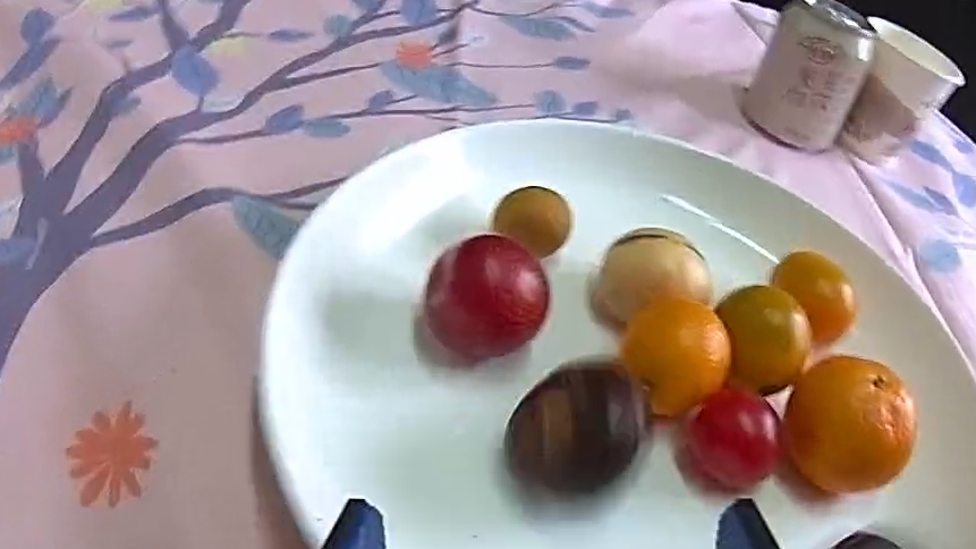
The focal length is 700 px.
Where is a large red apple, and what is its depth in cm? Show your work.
Pixel: (486, 288)
Edges: (427, 325), (541, 269)
Size in pixels = √((541 - 427)² + (325 - 269)²) = 127 px
Physical size ≈ 3.8 cm
Depth = focal length × physical size / size in pixels = 700 × 3.8 / 127 = 20.9 cm
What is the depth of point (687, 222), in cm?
29.8
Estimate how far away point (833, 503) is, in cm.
22.1
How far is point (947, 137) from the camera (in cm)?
48.8
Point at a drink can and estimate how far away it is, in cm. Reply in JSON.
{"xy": [800, 94], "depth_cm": 38.9}
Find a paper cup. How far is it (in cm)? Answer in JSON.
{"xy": [908, 84], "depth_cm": 38.0}
